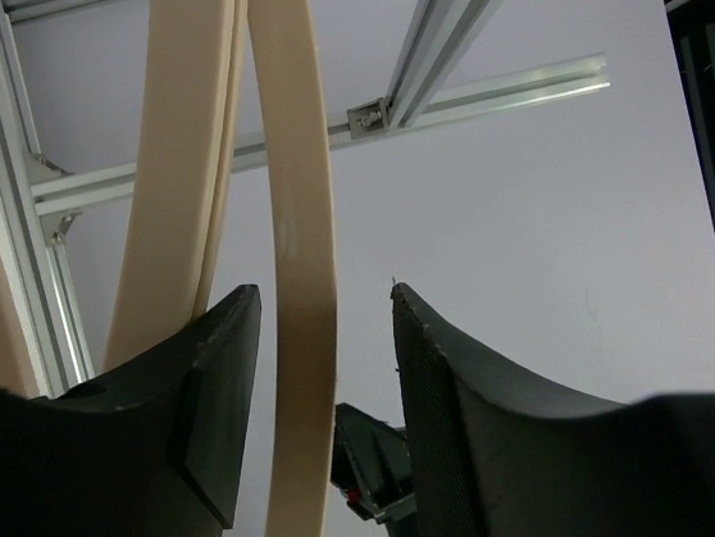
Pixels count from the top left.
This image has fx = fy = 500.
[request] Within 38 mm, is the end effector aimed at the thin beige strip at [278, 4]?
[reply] no
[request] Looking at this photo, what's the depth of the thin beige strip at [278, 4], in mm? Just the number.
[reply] 114
